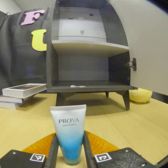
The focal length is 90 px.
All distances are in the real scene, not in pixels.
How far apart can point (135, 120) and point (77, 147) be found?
32.9 cm

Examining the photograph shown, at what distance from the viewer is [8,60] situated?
703 mm

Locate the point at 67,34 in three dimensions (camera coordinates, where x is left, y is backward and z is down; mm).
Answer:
(107, -606, -436)

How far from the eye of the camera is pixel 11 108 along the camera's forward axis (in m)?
0.38

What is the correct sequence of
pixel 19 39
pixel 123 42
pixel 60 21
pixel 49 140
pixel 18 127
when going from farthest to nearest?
pixel 19 39 → pixel 60 21 → pixel 123 42 → pixel 18 127 → pixel 49 140

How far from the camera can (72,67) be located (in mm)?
614

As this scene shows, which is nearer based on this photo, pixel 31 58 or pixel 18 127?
pixel 18 127

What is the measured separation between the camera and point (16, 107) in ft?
1.28

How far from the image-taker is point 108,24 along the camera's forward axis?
0.54 metres

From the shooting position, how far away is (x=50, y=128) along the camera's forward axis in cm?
27.6

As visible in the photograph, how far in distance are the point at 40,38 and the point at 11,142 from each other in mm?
1005

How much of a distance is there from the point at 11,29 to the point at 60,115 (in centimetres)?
127.5

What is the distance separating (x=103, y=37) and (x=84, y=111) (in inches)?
29.19

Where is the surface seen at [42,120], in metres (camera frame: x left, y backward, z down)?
(0.169, -0.320, 0.173)

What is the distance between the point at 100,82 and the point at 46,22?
98.0cm

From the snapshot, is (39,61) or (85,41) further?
(39,61)

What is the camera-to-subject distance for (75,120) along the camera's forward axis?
0.11 metres

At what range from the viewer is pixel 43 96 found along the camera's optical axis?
0.68 meters

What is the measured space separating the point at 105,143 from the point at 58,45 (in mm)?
397

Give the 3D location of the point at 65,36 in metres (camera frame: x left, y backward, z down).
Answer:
(0.127, -0.605, -0.418)

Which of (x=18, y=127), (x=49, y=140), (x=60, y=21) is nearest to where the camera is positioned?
(x=49, y=140)

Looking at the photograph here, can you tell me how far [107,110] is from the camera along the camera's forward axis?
0.45 metres
